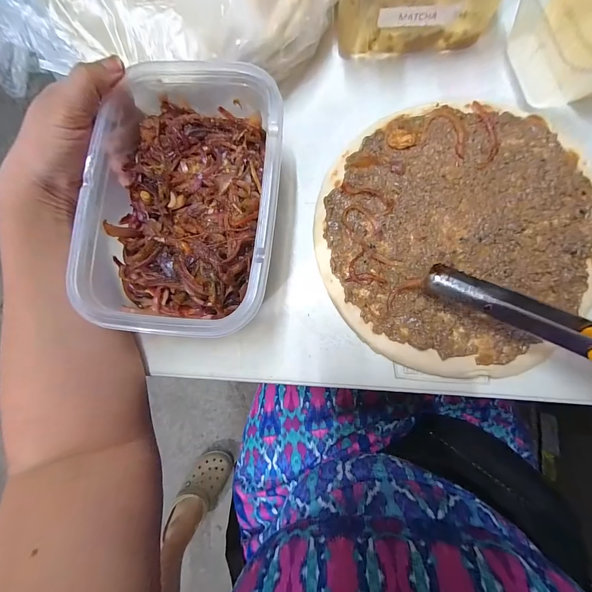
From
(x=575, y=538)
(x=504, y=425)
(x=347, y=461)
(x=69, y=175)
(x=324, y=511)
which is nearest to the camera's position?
(x=69, y=175)

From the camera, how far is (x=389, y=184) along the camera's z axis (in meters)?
0.252

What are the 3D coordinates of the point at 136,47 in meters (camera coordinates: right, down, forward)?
(-0.127, -0.198, 0.229)

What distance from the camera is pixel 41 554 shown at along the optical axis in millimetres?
159

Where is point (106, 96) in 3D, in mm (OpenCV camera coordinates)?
(-137, -144, 208)

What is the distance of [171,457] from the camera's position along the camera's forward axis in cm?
95.5

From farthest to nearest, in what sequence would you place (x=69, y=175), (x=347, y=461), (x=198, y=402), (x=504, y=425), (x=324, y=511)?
(x=198, y=402)
(x=504, y=425)
(x=347, y=461)
(x=324, y=511)
(x=69, y=175)

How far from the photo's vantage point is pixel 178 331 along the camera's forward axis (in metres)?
0.186

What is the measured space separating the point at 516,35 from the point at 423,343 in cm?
29.6

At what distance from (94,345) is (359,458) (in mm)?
294

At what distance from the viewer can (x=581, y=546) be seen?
61.7 centimetres

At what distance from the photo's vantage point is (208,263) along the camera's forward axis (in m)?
0.218

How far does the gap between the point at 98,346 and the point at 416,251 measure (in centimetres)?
26.5

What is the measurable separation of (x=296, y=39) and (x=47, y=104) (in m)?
0.197

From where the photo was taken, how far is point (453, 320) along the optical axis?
0.768ft

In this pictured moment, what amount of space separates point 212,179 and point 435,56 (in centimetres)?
25.0

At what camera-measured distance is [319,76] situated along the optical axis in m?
0.285

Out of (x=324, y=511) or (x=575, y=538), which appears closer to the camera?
(x=324, y=511)

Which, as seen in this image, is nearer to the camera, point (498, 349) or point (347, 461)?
point (498, 349)

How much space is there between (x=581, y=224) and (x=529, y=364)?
0.121m

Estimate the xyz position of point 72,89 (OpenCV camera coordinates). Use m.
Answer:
(-0.153, -0.140, 0.196)

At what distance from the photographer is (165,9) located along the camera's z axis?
0.229 metres

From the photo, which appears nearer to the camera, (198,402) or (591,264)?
(591,264)
